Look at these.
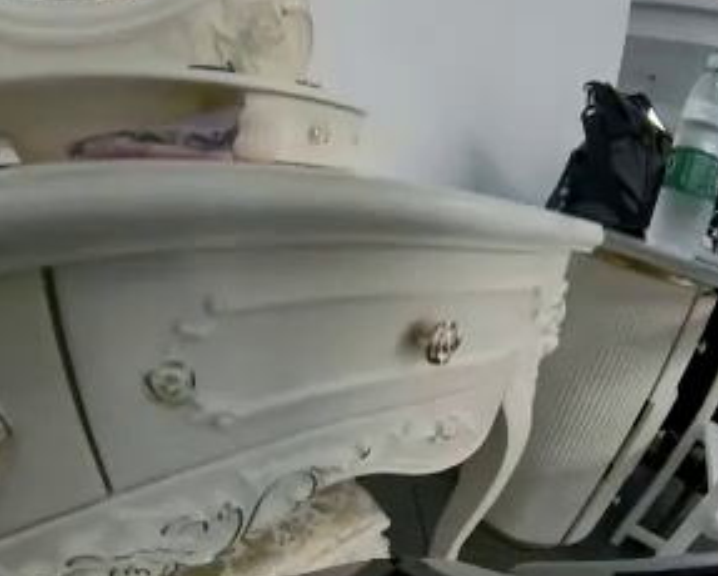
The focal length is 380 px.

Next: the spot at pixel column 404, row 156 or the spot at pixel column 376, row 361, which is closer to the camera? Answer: The spot at pixel column 376, row 361.
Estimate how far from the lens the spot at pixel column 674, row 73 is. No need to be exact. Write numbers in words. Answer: Three thousand one hundred eighty-six millimetres.
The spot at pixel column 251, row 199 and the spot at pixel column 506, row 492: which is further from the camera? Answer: The spot at pixel column 506, row 492.
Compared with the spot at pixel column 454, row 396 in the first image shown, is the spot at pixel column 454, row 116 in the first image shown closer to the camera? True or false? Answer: False.
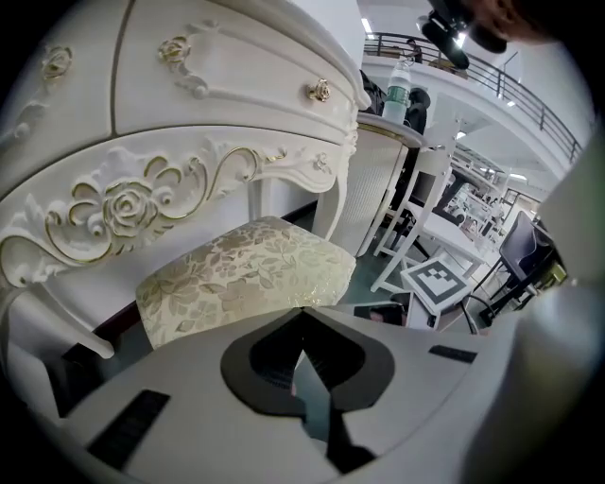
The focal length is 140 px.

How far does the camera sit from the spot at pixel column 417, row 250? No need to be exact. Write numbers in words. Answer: One thousand ninety millimetres.
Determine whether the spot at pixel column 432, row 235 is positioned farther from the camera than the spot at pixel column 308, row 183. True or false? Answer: True.
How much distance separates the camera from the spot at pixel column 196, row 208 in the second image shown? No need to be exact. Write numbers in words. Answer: One hundred eleven millimetres.
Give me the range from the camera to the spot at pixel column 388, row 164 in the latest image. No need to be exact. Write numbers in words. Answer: Five hundred thirty-four millimetres.
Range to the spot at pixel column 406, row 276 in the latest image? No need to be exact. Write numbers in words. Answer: One hundred fifty millimetres.
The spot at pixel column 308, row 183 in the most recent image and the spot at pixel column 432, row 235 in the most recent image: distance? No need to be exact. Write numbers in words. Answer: Five hundred thirty-seven millimetres.
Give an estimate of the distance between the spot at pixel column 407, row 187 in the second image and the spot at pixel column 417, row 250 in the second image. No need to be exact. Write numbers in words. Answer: Seven hundred nine millimetres.
